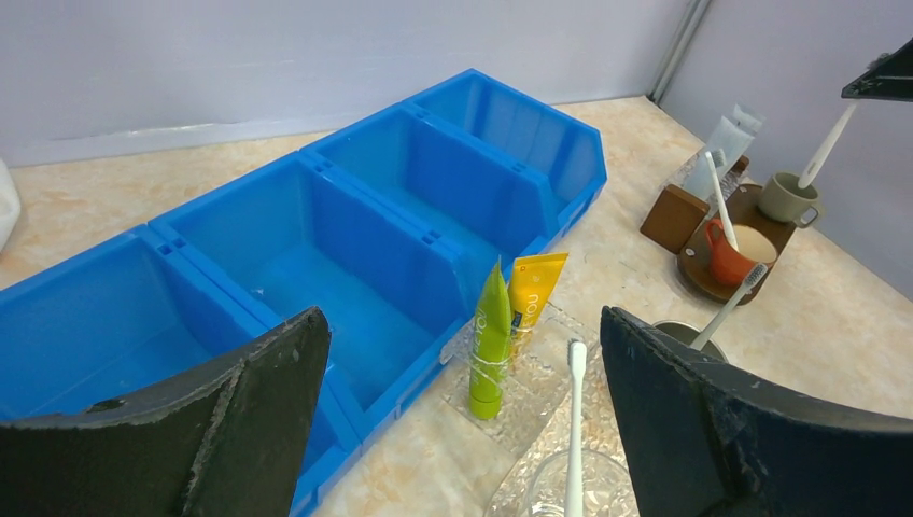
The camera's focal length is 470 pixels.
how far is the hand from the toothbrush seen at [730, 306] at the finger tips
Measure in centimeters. approximately 34.3 centimeters
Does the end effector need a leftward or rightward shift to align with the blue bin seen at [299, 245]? left
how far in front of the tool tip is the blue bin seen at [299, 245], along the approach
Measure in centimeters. approximately 25.9 centimeters
